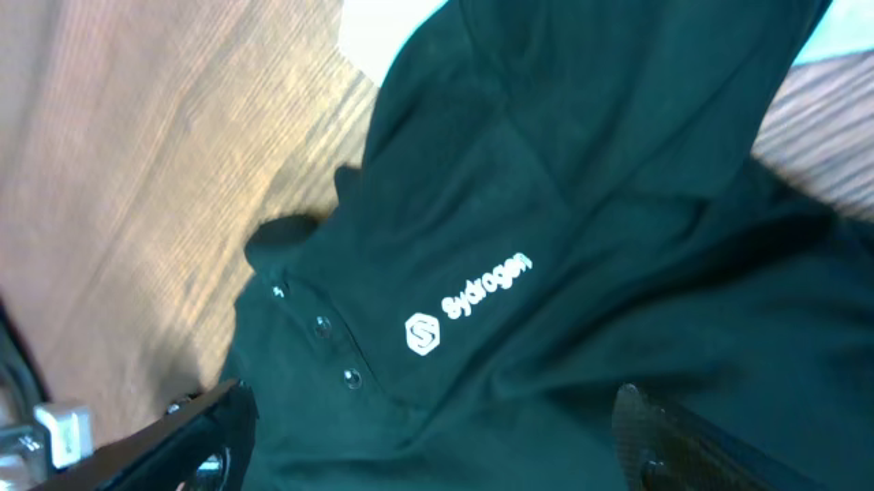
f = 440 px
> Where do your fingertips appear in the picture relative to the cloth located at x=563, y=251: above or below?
below
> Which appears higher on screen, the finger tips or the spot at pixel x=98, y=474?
the finger tips
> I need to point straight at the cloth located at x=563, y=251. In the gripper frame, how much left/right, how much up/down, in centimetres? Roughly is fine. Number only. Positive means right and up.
[7, -3]
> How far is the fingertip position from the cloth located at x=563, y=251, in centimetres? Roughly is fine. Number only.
15
